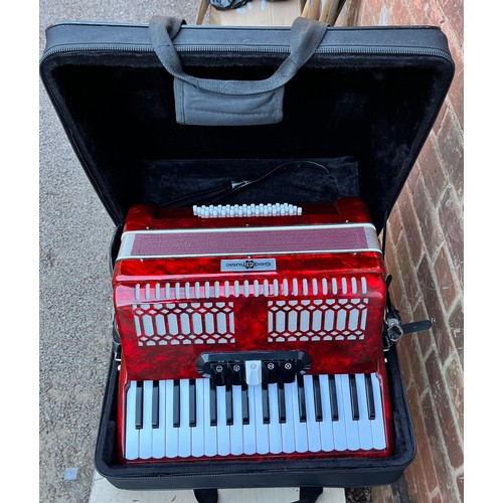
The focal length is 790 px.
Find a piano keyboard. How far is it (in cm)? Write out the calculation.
Location: (253, 417)
Endpoints: (126, 422), (381, 413)
Size in pixels = √((381 - 126)² + (422 - 413)²) = 255 px
True size ≈ 37.7 cm
Depth = focal length × true size / size in pixels = 790 × 37.7 / 255 = 116.8 cm
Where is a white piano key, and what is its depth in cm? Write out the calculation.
Location: (131, 425)
Endpoints: (131, 381), (131, 459)
Size in pixels = 459 - 381 = 78 px
True size ≈ 11.3 cm
Depth = focal length × true size / size in pixels = 790 × 11.3 / 78 = 114.4 cm
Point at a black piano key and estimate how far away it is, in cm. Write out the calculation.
Location: (155, 403)
Endpoints: (155, 380), (155, 427)
Size in pixels = 427 - 380 = 47 px
True size ≈ 6.8 cm
Depth = focal length × true size / size in pixels = 790 × 6.8 / 47 = 114.3 cm
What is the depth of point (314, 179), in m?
1.342
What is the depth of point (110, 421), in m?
1.183
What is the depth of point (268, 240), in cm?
115.4
